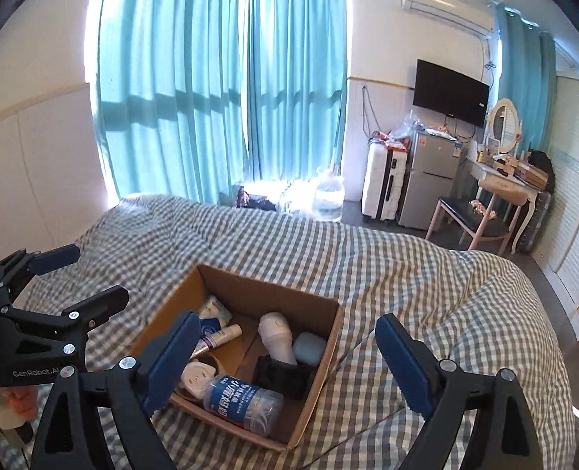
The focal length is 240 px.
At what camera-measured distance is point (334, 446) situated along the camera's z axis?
0.670 ft

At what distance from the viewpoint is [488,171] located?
1330mm

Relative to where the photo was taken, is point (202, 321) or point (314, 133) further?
point (314, 133)

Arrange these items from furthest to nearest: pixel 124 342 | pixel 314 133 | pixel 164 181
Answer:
pixel 314 133 > pixel 164 181 > pixel 124 342

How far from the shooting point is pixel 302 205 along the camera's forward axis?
71.15 inches

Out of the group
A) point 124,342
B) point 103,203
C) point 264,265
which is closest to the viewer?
point 124,342

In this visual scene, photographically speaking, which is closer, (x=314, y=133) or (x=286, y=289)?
(x=286, y=289)

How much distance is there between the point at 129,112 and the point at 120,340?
1070 mm

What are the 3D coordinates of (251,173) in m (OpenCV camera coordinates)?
(-0.374, -0.621, 2.345)

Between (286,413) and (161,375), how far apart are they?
0.858ft

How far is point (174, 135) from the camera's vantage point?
3.897 ft

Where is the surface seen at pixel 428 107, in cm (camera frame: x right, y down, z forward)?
(115.2, -108.2, 155.7)

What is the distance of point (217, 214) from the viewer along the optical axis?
63.7 cm

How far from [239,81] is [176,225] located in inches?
70.35

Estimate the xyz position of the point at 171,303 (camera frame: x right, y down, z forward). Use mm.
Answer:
(-161, 91, 290)

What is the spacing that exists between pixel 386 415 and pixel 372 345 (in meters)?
0.115

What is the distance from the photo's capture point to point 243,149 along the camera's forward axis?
6.967 ft

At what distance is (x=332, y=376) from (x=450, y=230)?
2100 mm

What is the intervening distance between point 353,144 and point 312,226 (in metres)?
1.704

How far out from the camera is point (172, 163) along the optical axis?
4.050 ft

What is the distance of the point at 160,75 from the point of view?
931mm

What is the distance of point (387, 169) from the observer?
1631 mm

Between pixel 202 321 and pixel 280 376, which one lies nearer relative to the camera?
pixel 280 376
